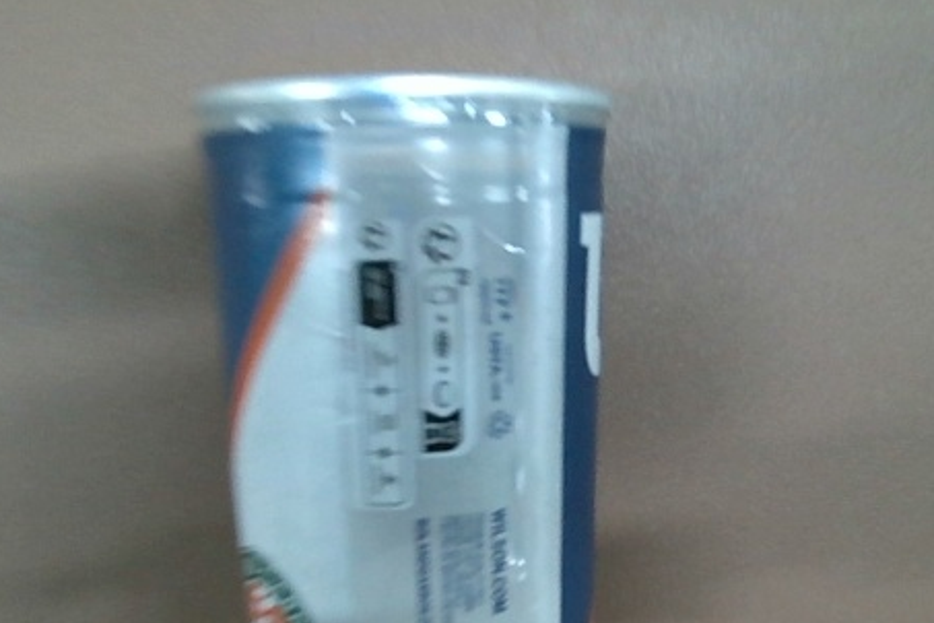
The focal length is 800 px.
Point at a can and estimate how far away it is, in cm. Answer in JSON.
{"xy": [409, 217], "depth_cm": 12.0}
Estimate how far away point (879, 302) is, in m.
0.20
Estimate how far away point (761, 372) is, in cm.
20.8
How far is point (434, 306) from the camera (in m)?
0.12
